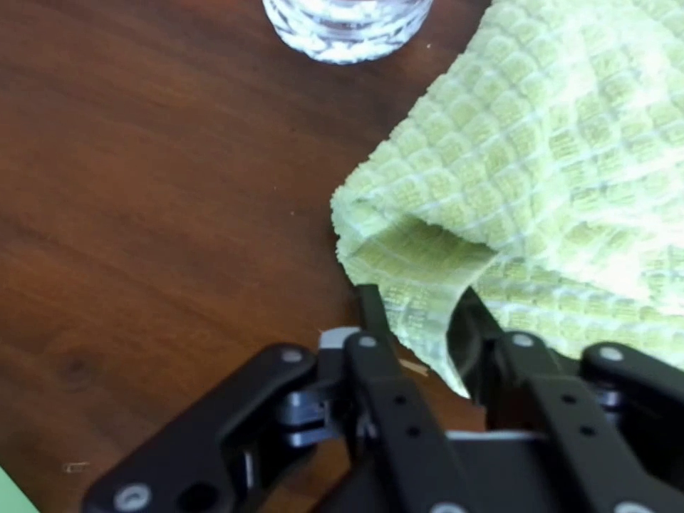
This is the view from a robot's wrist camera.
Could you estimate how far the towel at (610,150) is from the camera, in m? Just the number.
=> 0.161
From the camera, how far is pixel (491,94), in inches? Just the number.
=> 6.4
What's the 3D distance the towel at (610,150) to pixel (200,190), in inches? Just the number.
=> 5.3
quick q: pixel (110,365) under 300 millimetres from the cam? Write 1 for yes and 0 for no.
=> 1
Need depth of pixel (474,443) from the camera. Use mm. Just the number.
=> 96
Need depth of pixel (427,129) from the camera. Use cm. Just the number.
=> 16.6
